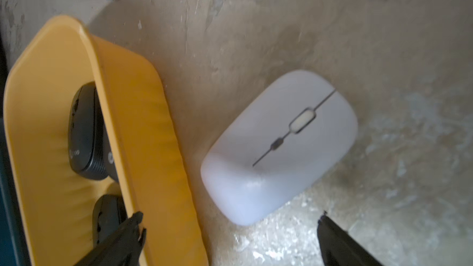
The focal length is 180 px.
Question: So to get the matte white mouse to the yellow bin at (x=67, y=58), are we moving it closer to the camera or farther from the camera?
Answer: farther

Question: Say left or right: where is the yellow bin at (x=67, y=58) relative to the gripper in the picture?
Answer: left

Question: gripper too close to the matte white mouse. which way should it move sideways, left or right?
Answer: left

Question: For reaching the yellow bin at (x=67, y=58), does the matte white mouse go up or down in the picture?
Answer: up

